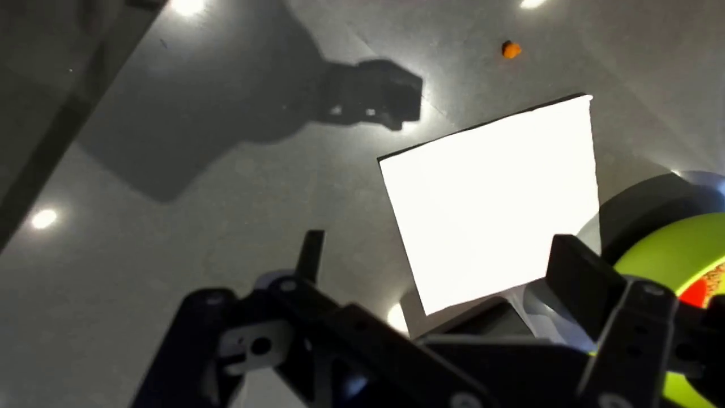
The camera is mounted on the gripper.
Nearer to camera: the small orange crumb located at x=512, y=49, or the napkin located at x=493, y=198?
the small orange crumb
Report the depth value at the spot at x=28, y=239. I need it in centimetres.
30.6 centimetres
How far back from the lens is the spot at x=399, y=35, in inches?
10.9 inches
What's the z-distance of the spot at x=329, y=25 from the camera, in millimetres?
271 millimetres
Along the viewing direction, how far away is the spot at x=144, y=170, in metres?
0.296 metres
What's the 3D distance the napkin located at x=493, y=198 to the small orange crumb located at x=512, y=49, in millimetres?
111 millimetres
